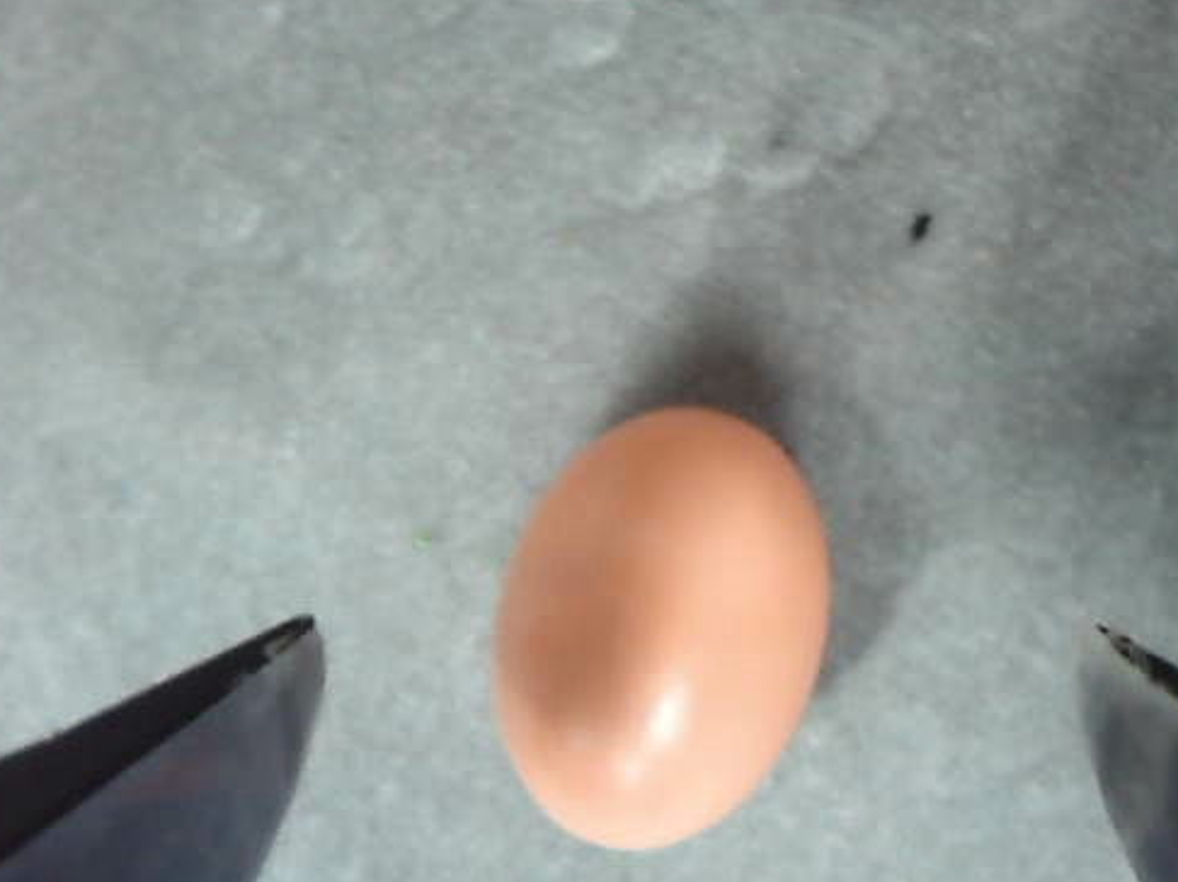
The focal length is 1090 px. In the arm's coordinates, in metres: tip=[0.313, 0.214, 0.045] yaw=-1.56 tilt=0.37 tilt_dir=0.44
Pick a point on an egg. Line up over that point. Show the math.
Egg: at (667, 585)
Going straight down, the gripper lands at: (721, 648)
Offset right in the picture ~ -0.006 m
Offset up in the picture ~ 0.008 m
Picture right, in the arm's axes = (cos(yaw), sin(yaw)) = (cos(-1.56), sin(-1.56)) = (0.011, -1.000)
Picture up, in the arm's axes = (-sin(yaw), cos(yaw)) = (1.000, 0.011)
Move = offset right * picture right + offset up * picture up = -0.006 * (0.011, -1.000) + 0.008 * (1.000, 0.011) = (0.008, 0.006) m
New position = tip + move = (0.313, 0.214) + (0.008, 0.006) = (0.321, 0.220) m
Distance to move = sqrt(0.008**2 + 0.006**2) = 0.010 m
Lined up already (within 0.02 m)? 0.010 < 0.02, so yes
